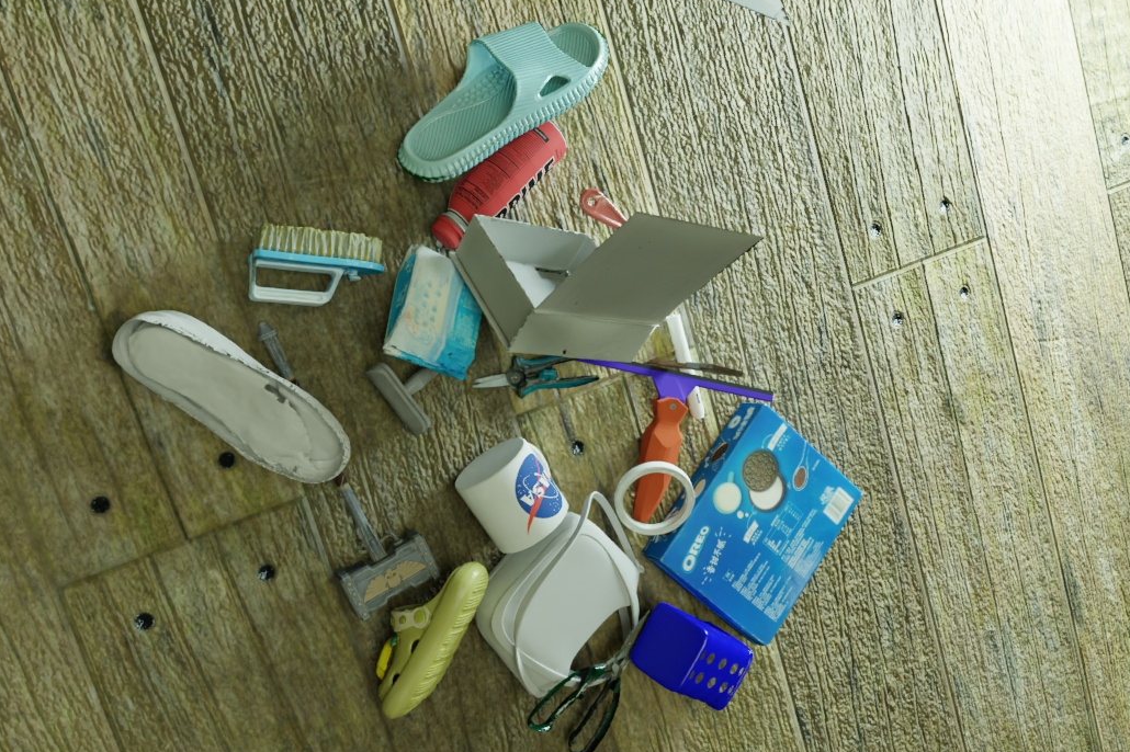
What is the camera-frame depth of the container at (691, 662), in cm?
117.6
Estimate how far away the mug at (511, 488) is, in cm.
111.2
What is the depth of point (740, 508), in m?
1.22
